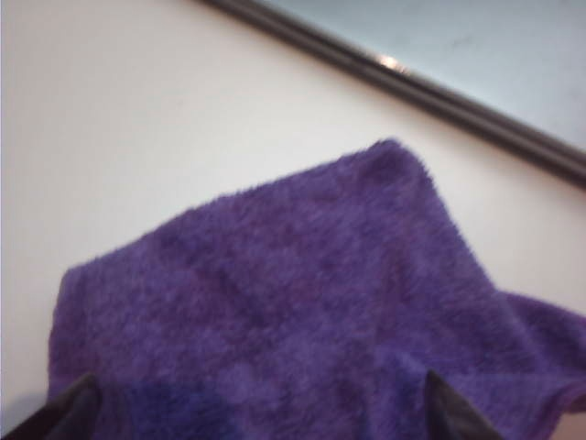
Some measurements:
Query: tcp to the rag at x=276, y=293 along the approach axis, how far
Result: 4.2 cm.
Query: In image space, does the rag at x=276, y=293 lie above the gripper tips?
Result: Yes.
